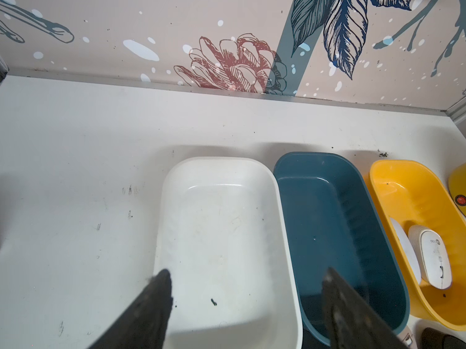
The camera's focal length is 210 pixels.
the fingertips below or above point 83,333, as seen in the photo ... Above
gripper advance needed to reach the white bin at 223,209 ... 20.9 cm
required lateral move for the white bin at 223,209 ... Left
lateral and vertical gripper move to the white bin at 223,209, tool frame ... 3.6 cm to the left / 13.5 cm down
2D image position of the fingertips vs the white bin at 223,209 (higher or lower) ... Lower
